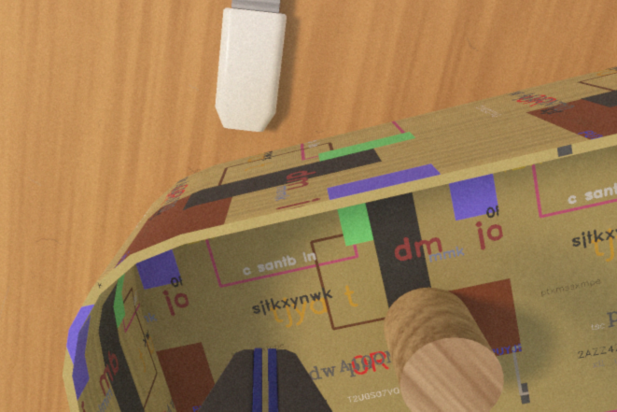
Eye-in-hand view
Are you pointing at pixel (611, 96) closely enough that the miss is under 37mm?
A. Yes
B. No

B

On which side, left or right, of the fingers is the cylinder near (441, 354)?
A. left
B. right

B

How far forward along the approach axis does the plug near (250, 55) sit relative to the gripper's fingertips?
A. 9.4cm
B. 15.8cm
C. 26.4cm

A

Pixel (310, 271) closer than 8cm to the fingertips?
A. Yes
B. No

B

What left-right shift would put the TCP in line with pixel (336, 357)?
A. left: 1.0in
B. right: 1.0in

B

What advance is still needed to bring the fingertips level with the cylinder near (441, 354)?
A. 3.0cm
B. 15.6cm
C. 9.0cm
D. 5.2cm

D

